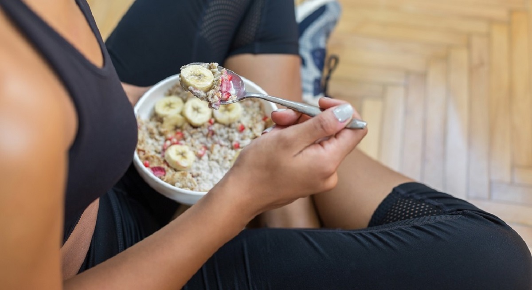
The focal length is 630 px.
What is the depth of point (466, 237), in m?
0.62
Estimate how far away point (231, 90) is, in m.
0.62
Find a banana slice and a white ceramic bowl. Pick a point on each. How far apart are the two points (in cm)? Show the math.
Banana slice: at (196, 77), depth ~ 60.2 cm
White ceramic bowl: at (146, 115), depth ~ 72.7 cm
Difference across the image ~ 7.8 cm
Depth difference = 72.7 - 60.2 = 12.5 cm
Distance = sqrt(difference across the image**2 + depth difference**2) = sqrt(7.8**2 + 12.5**2) = 14.7 cm
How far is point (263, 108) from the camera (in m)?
0.73
